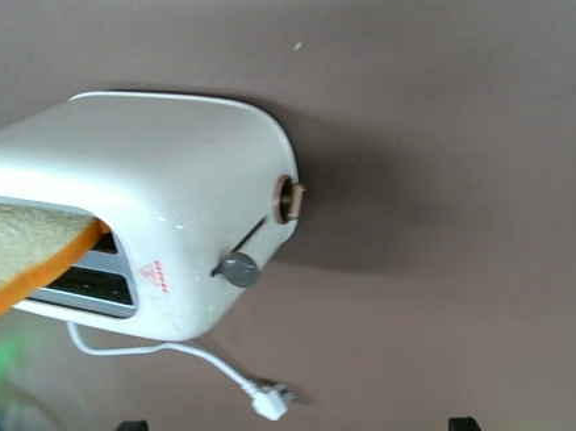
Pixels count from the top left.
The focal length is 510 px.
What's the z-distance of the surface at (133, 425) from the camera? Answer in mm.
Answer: 138 mm.
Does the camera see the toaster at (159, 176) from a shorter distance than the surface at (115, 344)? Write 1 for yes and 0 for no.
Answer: 1
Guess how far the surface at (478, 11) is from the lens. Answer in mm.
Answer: 324 mm.
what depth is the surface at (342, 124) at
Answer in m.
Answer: 0.398 m.
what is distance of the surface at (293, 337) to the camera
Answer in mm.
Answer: 532 mm.
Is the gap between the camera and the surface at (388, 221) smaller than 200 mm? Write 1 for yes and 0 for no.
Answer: 0
